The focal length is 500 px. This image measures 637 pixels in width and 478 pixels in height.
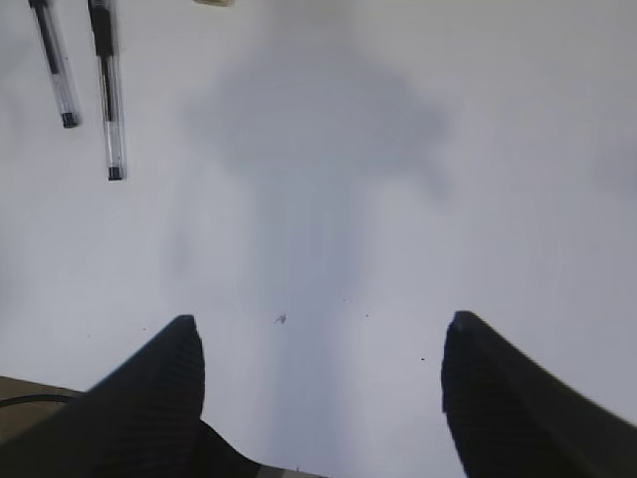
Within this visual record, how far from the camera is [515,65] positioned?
30.7cm

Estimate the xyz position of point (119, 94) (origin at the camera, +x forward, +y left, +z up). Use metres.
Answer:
(0.337, 0.133, 0.096)

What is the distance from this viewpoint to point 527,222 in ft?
1.02

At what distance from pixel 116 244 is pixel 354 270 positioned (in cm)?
16.1

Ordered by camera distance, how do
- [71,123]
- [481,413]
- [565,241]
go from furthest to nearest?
[71,123] > [565,241] > [481,413]

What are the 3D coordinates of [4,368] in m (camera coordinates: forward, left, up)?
(0.359, 0.218, -0.090)

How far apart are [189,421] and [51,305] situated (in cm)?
28.8

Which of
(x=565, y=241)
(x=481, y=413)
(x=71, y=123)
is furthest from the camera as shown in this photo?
(x=71, y=123)

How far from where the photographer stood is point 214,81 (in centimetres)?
32.9

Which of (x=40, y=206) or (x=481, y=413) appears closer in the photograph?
(x=481, y=413)

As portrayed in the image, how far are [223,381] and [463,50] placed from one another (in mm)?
263

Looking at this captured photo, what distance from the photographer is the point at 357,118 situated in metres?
0.32

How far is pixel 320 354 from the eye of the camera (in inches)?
13.04

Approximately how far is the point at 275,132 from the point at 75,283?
0.17 metres

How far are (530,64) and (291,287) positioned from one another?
20.4cm

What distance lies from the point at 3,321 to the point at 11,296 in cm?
1.9

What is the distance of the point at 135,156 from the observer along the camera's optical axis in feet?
1.11

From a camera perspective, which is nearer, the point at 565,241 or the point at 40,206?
the point at 565,241

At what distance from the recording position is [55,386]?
0.35 metres

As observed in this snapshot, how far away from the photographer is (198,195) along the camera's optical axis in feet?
1.10

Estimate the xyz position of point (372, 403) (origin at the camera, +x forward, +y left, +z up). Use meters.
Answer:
(0.329, -0.035, -0.106)

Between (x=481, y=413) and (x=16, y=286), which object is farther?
(x=16, y=286)

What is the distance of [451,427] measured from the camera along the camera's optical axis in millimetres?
114
